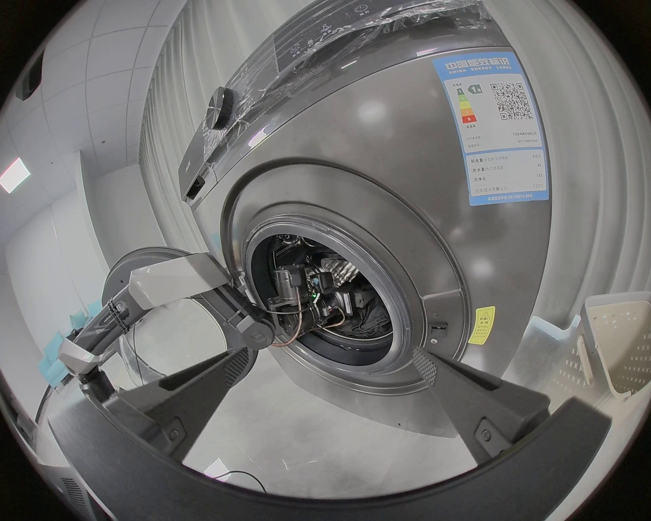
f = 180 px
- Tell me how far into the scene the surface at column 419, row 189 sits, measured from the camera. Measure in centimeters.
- about 11.9 centimeters
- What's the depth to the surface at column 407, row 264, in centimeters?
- about 16.1 centimeters
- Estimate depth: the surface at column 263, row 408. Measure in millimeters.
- about 551 millimeters
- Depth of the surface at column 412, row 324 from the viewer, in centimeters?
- about 18.9 centimeters
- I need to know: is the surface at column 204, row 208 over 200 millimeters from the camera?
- yes
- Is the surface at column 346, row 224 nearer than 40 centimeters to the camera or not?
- yes
